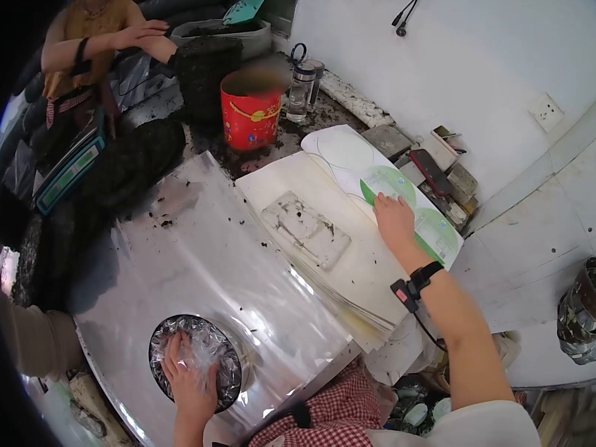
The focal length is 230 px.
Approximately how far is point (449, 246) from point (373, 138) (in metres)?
0.398

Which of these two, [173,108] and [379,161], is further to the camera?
[173,108]

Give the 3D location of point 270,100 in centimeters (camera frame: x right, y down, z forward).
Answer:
(-7.9, -30.2, 50.6)

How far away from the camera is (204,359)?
303 millimetres

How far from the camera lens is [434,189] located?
1.843ft

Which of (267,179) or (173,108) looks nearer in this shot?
(267,179)

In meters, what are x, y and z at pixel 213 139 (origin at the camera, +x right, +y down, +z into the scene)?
(-0.265, -0.255, 0.634)

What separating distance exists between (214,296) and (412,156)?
62.3cm

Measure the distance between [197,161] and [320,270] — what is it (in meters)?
0.452

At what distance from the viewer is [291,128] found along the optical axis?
0.686m

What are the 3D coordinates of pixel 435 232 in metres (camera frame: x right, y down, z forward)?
(0.330, 0.022, 0.481)

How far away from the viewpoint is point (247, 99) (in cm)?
47.5

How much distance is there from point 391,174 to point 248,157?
39.3 cm

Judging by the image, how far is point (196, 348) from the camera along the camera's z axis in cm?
31.7

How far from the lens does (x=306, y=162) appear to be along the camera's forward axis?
60.9cm

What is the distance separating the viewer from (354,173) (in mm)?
538

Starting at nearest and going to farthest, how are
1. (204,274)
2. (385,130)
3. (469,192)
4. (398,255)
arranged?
(398,255), (204,274), (469,192), (385,130)

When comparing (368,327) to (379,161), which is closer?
(368,327)

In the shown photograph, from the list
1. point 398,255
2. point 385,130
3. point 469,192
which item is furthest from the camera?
point 385,130

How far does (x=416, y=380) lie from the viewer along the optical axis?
896mm

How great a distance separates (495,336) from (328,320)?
1.010 metres

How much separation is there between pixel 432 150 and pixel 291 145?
0.438 metres

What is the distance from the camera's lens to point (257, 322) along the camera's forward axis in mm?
420
